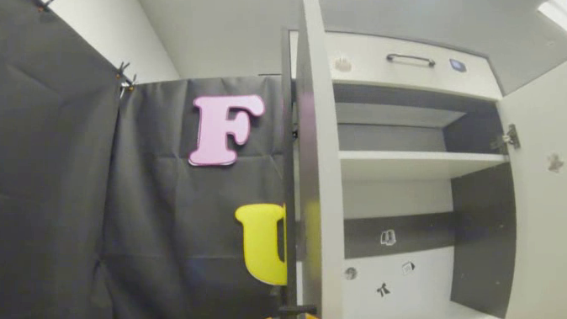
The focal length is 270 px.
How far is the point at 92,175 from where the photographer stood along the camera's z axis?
2.385 ft

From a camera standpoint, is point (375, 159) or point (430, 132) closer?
point (375, 159)

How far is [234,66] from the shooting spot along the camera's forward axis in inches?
101.74

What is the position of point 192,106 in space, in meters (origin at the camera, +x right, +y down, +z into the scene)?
(-0.357, -0.243, 1.002)

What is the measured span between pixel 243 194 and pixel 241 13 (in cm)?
184.4

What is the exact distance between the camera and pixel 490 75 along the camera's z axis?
48.9 centimetres

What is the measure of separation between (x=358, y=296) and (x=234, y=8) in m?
2.27

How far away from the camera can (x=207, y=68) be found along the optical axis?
2.60 meters

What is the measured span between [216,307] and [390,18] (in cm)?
240.4

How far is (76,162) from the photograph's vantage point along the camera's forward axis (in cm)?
66.2

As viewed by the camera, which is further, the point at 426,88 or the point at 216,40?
the point at 216,40

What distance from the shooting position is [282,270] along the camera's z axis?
767mm

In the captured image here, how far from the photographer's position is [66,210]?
1.878 ft

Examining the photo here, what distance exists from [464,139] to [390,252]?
1.362 ft

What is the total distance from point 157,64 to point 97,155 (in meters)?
1.63

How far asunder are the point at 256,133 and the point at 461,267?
852mm

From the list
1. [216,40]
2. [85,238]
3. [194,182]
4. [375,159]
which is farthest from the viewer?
[216,40]

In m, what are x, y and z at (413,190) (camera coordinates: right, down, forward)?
(0.364, 0.092, 0.686)

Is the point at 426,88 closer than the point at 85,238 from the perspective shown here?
Yes

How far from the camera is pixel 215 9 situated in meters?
1.84

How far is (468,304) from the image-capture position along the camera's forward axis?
1.761ft

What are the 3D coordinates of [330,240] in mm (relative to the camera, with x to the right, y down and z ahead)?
(28, 54, 150)

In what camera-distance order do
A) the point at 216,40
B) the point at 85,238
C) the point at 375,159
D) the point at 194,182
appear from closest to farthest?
1. the point at 375,159
2. the point at 85,238
3. the point at 194,182
4. the point at 216,40
